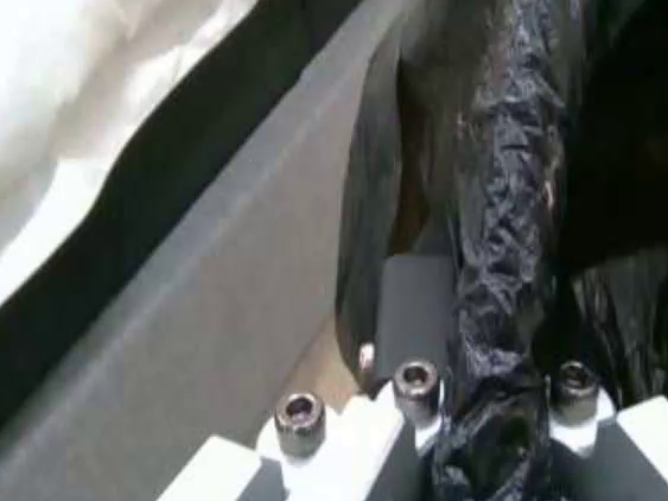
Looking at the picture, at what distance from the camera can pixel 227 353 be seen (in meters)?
0.500

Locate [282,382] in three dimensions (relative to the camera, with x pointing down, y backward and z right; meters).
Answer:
(0.095, -0.577, -0.047)

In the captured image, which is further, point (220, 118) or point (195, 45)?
point (220, 118)

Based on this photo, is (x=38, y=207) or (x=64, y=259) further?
(x=64, y=259)

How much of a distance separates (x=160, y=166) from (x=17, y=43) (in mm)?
170

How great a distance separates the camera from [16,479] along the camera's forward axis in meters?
0.363

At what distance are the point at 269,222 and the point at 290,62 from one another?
4.84 inches

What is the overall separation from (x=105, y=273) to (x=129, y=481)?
0.373 feet

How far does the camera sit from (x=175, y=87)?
0.433m

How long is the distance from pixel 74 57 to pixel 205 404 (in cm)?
24.8

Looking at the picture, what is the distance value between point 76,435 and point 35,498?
0.033m

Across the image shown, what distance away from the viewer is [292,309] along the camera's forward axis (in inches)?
22.45

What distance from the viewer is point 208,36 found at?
414 millimetres

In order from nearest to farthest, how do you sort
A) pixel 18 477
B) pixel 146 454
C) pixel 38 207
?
1. pixel 38 207
2. pixel 18 477
3. pixel 146 454

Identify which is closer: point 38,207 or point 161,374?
point 38,207

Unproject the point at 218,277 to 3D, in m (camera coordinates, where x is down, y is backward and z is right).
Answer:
(0.015, -0.478, -0.089)

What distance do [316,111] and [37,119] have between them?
0.321m

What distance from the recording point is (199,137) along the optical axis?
0.467 meters

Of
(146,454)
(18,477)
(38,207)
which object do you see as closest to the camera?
(38,207)

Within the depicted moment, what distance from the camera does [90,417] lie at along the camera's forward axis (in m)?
0.397

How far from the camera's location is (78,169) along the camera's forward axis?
12.55 inches

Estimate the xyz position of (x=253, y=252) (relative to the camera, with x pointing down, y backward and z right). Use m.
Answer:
(0.001, -0.509, -0.067)

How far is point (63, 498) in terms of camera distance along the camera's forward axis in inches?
15.39
